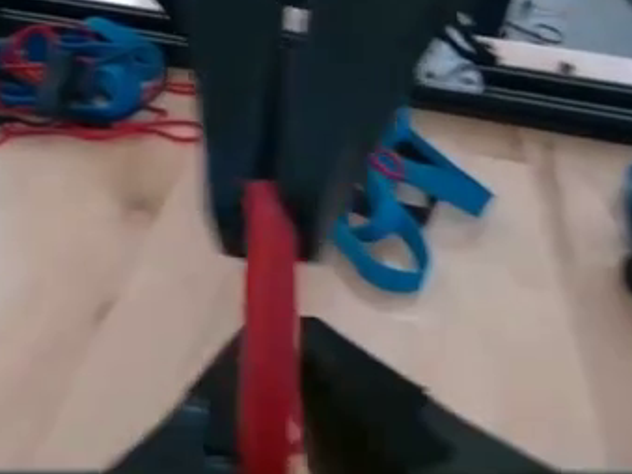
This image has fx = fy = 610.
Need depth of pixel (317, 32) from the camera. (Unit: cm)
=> It's about 6.6cm away.
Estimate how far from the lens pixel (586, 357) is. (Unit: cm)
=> It's about 32.8cm away.
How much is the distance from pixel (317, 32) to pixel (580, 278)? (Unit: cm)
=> ~35.0cm
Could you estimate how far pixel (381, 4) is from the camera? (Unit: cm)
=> That's 6.6cm.
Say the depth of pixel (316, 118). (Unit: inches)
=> It's 2.6in away.
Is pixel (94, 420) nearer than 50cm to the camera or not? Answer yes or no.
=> Yes.
